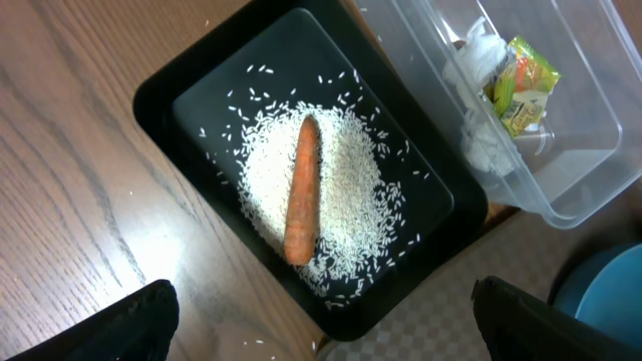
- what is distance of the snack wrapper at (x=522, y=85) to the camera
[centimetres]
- approx. 27.5 centimetres
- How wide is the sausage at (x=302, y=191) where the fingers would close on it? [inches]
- approx. 1.0 inches
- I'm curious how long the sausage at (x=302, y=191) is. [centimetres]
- approx. 13.6 centimetres
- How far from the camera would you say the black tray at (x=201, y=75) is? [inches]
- approx. 11.2 inches
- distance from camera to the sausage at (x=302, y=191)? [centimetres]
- approx. 28.2 centimetres
